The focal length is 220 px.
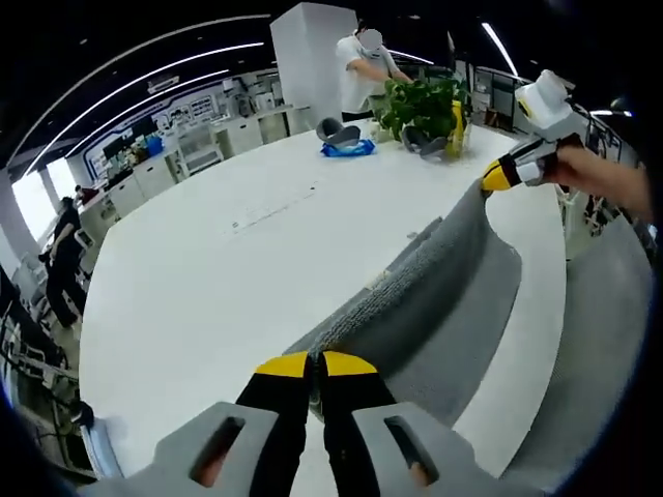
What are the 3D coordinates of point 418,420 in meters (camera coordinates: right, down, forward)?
(0.029, 0.053, 0.049)

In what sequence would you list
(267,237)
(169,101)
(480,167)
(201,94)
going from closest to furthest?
1. (267,237)
2. (480,167)
3. (169,101)
4. (201,94)

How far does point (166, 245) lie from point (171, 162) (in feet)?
7.501

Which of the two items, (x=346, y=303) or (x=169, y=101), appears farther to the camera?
(x=169, y=101)

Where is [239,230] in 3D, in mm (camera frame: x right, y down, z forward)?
(-170, -44, 422)

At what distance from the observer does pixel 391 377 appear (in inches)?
6.42

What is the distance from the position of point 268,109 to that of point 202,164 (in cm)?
154.3

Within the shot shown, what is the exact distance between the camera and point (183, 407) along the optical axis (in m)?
0.173

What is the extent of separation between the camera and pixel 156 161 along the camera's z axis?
1734 millimetres

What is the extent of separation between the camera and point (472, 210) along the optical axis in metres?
0.219

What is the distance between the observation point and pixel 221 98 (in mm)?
4719

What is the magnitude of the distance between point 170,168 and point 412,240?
2620 millimetres

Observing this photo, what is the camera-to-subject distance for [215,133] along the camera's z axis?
2.107 metres

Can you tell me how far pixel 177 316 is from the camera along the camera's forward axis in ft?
0.908

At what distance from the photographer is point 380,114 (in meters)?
0.680

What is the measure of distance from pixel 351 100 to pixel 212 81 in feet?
19.199

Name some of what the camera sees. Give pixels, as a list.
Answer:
- towel [414,300]

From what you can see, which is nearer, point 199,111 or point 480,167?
point 480,167
